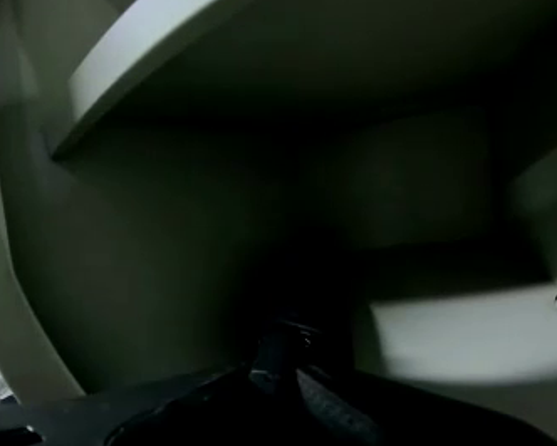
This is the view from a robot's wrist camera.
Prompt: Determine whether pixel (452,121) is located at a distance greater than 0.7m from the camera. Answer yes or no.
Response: no

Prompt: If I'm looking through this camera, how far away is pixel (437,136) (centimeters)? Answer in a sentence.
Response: The distance between the lens and pixel (437,136) is 31.5cm.

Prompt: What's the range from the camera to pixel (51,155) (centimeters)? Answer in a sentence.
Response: From the lens, pixel (51,155) is about 10.5cm away.

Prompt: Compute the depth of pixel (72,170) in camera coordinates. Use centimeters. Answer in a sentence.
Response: Looking through the camera, pixel (72,170) is about 11.8cm away.

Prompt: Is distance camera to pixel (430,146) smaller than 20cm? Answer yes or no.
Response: no

